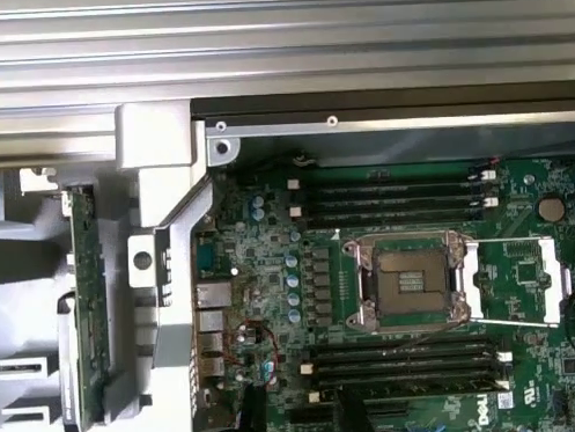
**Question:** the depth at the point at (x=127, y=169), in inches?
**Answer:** 7.9

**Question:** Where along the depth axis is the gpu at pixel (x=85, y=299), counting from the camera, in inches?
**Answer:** 11.2

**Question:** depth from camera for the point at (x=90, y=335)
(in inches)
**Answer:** 11.4

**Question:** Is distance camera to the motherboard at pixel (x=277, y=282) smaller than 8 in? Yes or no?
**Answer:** No

